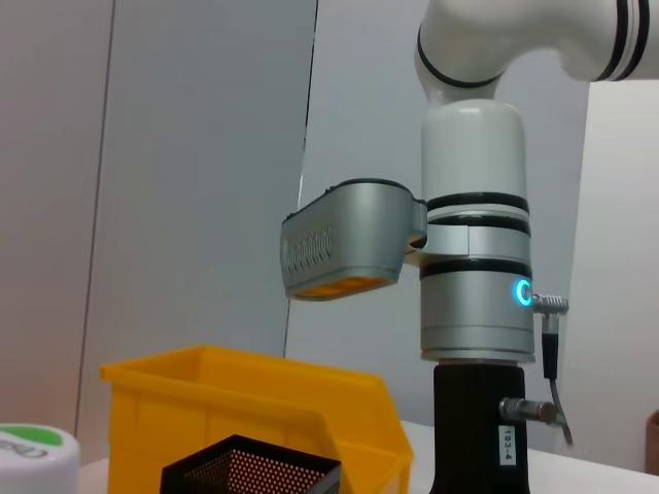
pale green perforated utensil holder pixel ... Pale green perforated utensil holder not found.
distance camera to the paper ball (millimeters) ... Paper ball not visible.
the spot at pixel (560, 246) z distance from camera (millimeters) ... 895
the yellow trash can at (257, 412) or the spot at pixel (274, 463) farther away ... yellow trash can at (257, 412)
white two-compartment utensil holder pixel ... Not in view.
